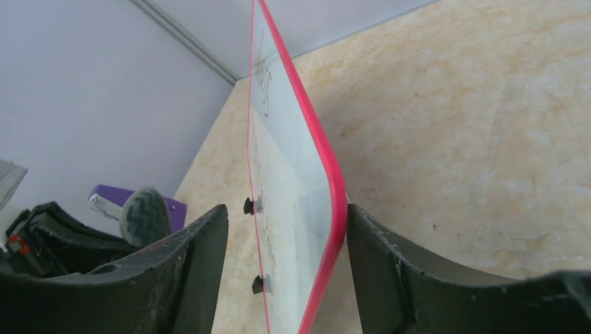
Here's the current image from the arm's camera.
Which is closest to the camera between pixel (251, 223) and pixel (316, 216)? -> pixel (316, 216)
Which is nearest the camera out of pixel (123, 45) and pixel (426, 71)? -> pixel (426, 71)
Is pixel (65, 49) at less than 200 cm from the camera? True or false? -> true
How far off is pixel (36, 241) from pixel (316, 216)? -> 29.0 cm
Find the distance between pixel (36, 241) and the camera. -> 28.4 cm
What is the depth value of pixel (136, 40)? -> 83.8 cm
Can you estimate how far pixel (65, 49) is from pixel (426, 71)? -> 82.6 cm
